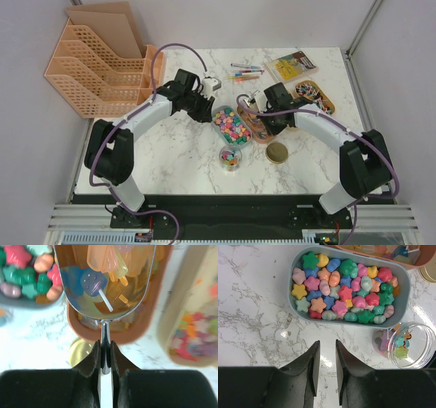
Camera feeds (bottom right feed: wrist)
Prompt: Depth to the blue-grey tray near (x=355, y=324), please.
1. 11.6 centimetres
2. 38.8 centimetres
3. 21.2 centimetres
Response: 3

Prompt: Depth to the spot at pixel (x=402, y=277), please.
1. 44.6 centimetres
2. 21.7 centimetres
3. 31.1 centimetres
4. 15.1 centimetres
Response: 2

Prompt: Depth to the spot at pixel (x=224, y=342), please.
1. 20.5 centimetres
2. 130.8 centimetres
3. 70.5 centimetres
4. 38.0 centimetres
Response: 1

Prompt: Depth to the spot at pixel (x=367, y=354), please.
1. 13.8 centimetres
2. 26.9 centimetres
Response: 2

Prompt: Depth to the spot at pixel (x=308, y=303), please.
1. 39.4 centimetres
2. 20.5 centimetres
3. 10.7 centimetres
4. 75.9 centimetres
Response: 2

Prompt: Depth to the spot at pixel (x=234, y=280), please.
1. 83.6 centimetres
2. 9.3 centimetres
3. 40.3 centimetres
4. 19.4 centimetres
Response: 4

